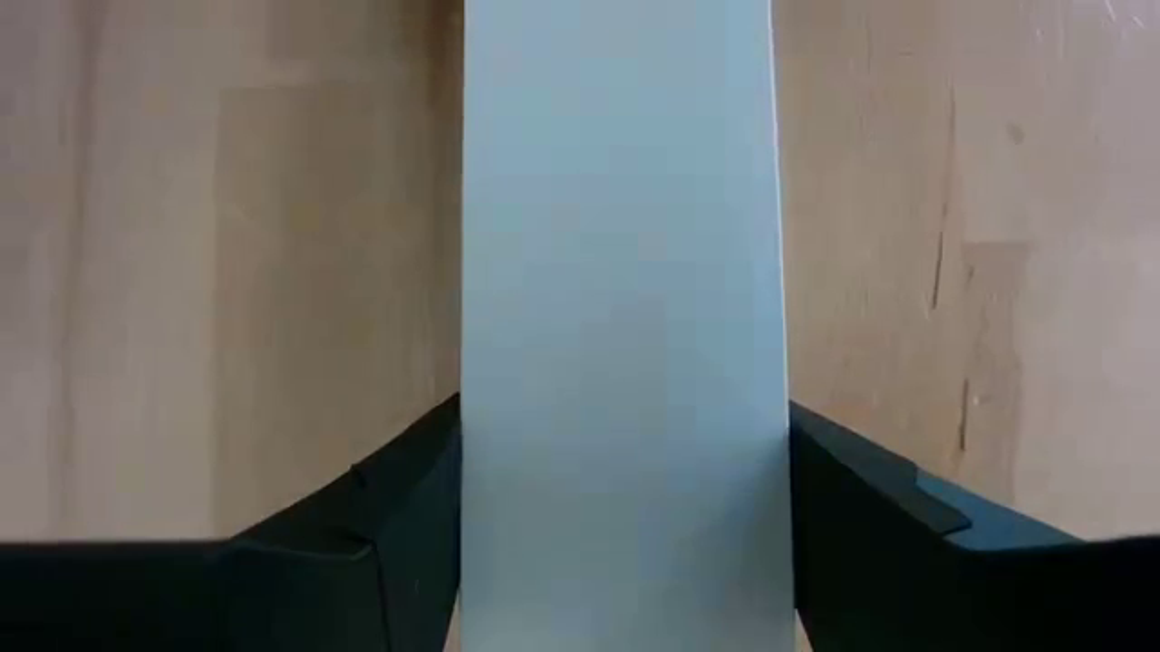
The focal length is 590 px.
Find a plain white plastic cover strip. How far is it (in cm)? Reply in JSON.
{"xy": [626, 441], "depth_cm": 8.7}
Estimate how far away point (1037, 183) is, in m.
0.14
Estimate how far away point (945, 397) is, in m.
0.14
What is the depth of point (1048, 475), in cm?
13.8
